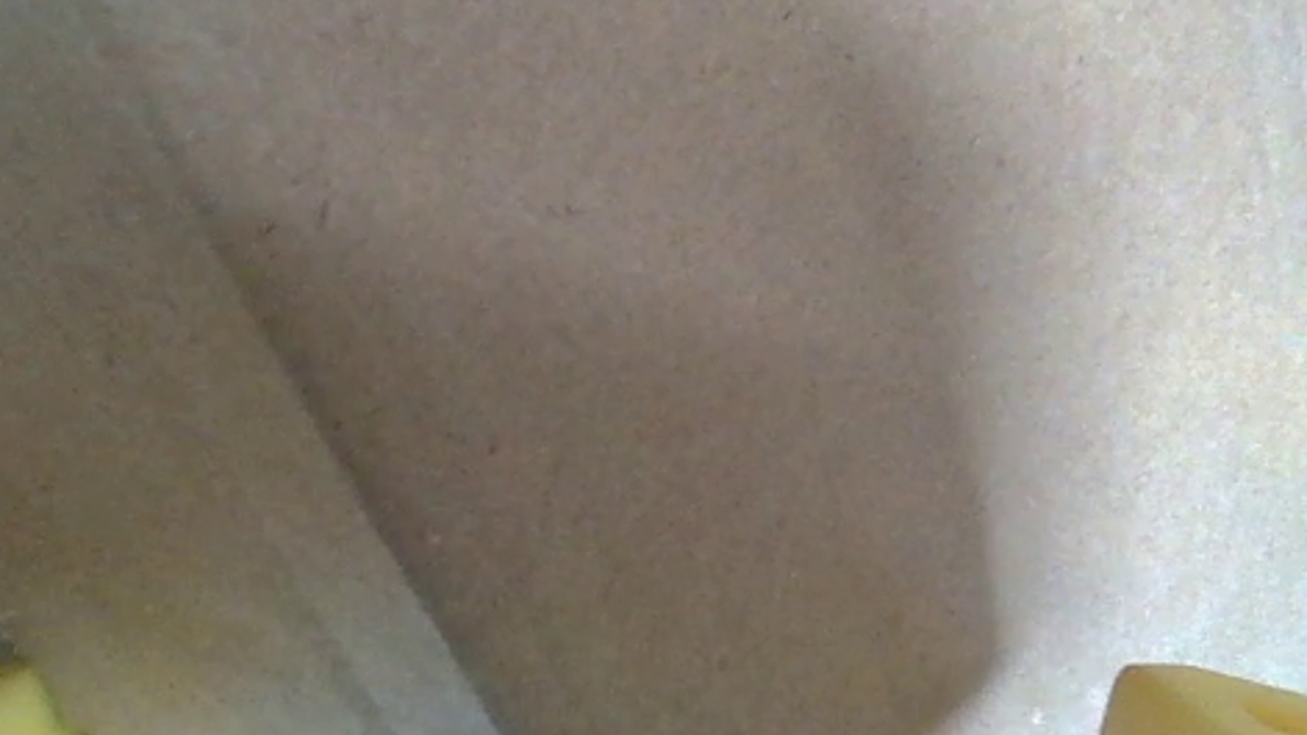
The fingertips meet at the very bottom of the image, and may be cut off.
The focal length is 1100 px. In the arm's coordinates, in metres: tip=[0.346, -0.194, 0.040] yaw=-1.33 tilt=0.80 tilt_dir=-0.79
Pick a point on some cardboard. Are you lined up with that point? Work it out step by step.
Cardboard: at (606, 228)
Where the gripper would land, going straight down: (591, 716)
Error right in the image ≈ -0.014 m
Error up in the image ≈ 0.042 m
Image right, in the arm's axes = (cos(yaw), sin(yaw)) = (cos(-1.33), sin(-1.33)) = (0.238, -0.971)
Image up, in the arm's axes = (-sin(yaw), cos(yaw)) = (0.971, 0.238)
Move = error right * image right + error up * image up = -0.014 * (0.238, -0.971) + 0.042 * (0.971, 0.238) = (0.037, 0.024) m
Target = tip + move = (0.346, -0.194) + (0.037, 0.024) = (0.383, -0.170) m
Length of the move = sqrt(0.037^2 + 0.024^2) = 0.044 m
Lined up (within 0.02 m)? 0.044 >= 0.02, so no
